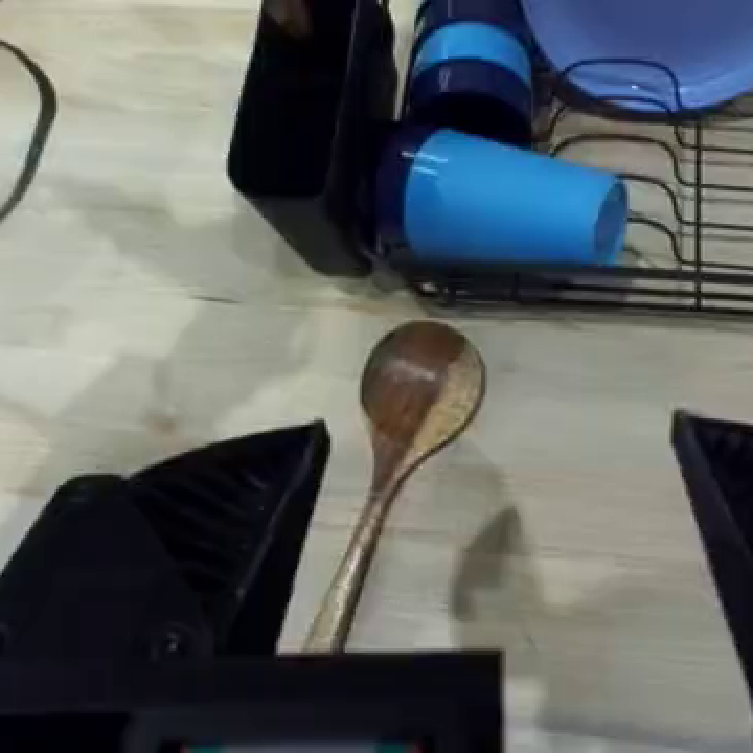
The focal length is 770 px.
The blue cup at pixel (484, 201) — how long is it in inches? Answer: 5.1
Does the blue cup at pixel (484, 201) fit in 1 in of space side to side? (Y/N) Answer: N.
